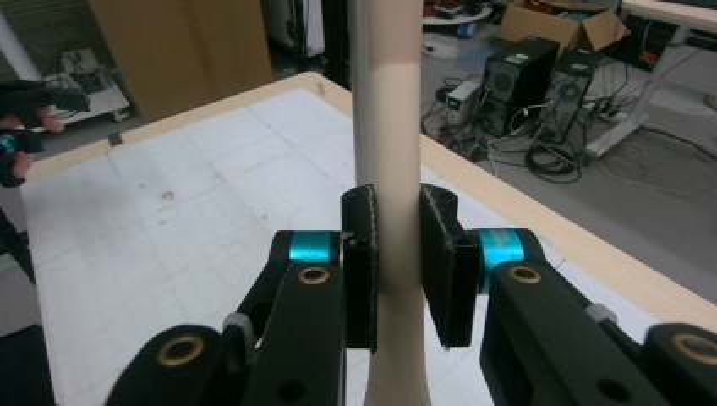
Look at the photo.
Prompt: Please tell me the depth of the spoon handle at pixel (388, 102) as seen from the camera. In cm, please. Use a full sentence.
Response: The spoon handle at pixel (388, 102) sits 9.5 cm from the camera.

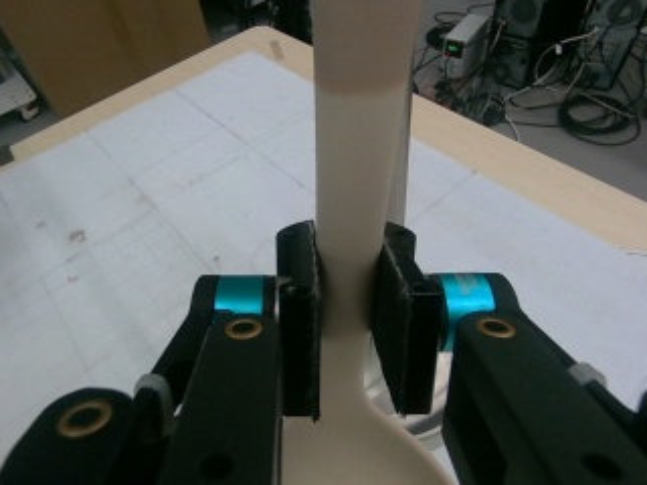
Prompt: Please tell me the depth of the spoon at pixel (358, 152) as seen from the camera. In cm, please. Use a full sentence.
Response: The spoon at pixel (358, 152) sits 7.6 cm from the camera.

